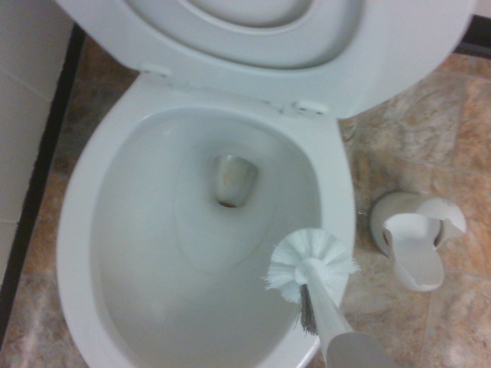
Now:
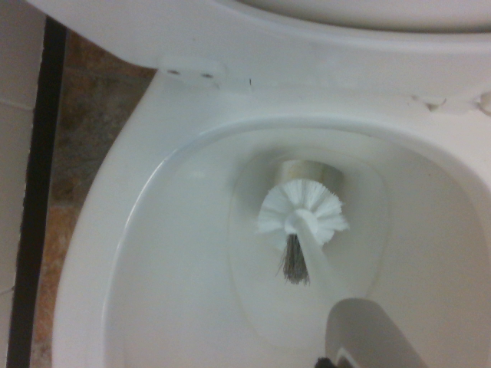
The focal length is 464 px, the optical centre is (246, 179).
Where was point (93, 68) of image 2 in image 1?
[96, 80]
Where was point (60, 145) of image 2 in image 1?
[65, 131]
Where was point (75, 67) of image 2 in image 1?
[84, 78]
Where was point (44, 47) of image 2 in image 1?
[65, 61]
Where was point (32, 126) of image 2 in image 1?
[48, 114]
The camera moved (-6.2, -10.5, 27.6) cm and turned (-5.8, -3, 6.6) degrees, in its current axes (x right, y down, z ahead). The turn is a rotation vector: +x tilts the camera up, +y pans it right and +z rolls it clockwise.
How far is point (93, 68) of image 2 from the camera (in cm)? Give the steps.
Match in image 1: (96, 80)
Lens distortion: small
With the camera's turn undone = (96, 80) rotated by (5.8, 3, -6.6) degrees = (106, 49)
Disparity in y = 49 - 68 = -19 px
Pixels from centre = 49 - 179 = -130 px
Depth = (focal length × move down - pixels from centre × move ahead) / disparity = (464 × (-10.5) - (-130) × 27.6) / (-19) = (-4872 - (-3588)) / (-19) = -1284 / (-19) = 67.6 cm
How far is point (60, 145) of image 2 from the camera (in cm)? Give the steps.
Match in image 1: (65, 131)
Lens distortion: small
With the camera's turn undone = (65, 131) rotated by (5.8, 3, -6.6) degrees = (83, 104)
Disparity in y = 104 - 145 = -41 px
Pixels from centre = 104 - 179 = -75 px
Depth = (focal length × move down - pixels from centre × move ahead) / disparity = (464 × (-10.5) - (-75) × 27.6) / (-41) = (-4872 - (-2070)) / (-41) = -2802 / (-41) = 68.3 cm
